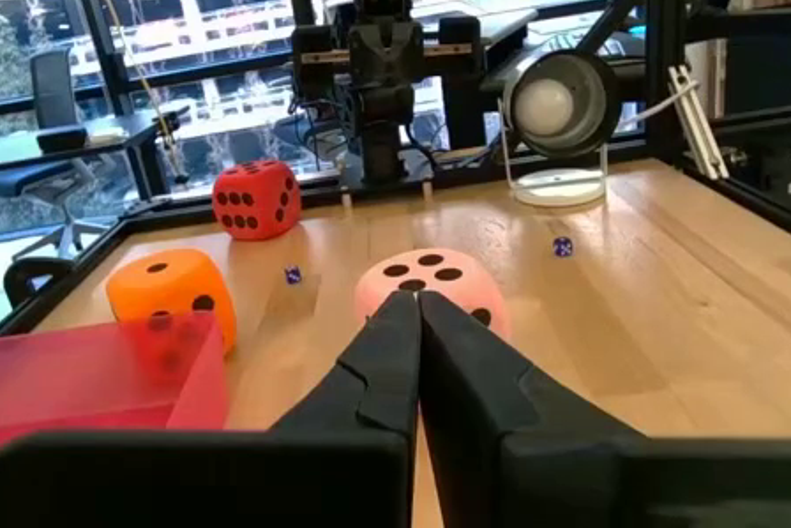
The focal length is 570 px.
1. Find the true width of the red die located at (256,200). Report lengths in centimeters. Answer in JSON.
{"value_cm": 10.9}
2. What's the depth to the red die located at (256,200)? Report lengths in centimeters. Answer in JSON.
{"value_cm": 70.7}
